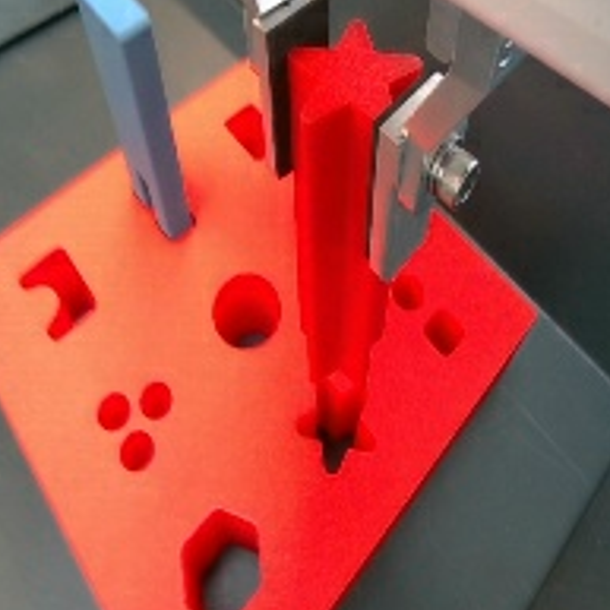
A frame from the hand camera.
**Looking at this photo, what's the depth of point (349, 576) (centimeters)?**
21.2 cm

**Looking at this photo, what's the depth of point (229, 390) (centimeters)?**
24.5 cm

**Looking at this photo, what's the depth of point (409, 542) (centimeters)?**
26.6 cm

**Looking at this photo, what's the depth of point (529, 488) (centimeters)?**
27.8 cm

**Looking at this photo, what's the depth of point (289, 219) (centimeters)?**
28.7 cm

